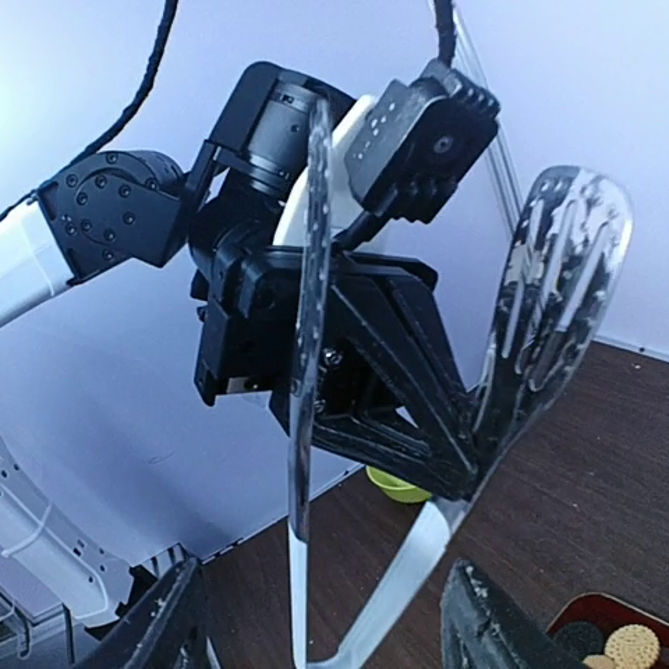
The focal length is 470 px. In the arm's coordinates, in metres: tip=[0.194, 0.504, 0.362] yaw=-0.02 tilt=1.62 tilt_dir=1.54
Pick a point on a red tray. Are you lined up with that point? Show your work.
Red tray: at (606, 606)
Spot straight below the gripper: below the image
Gap right in the image ~ 0.139 m
Gap up in the image ~ 0.139 m
Image right, in the arm's axes = (cos(yaw), sin(yaw)) = (cos(-0.02), sin(-0.02)) = (1.000, -0.020)
Image up, in the arm's axes = (-sin(yaw), cos(yaw)) = (0.020, 1.000)
Move = gap right * image right + gap up * image up = 0.139 * (1.000, -0.020) + 0.139 * (0.020, 1.000) = (0.142, 0.136) m
Target = tip + move = (0.194, 0.504) + (0.142, 0.136) = (0.336, 0.640) m
Distance to move = sqrt(0.142**2 + 0.136**2) = 0.197 m
Lined up (within 0.02 m)? 0.197 >= 0.02, so no
